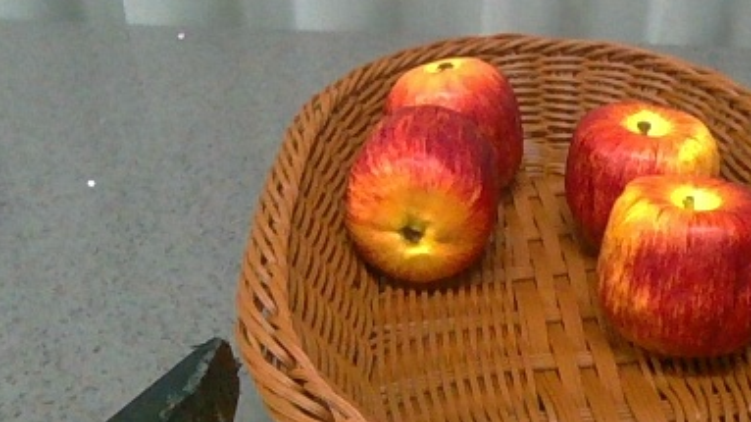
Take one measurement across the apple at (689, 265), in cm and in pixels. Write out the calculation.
True span ≈ 6.6 cm
Edge pixels: (689, 179), (689, 356)
Apparent span = 356 − 179 = 177 px
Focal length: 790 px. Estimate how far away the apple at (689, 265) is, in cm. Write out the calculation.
Distance from the camera = focal length × true span / apparent span = 790 × 6.6 / 177 = 29.5 cm
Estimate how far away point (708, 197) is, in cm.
29.0
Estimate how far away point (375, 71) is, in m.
0.41
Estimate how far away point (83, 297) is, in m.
0.35
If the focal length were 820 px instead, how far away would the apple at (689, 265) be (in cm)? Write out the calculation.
Distance from the camera = focal length × true span / apparent span = 820 × 6.6 / 177 = 30.6 cm
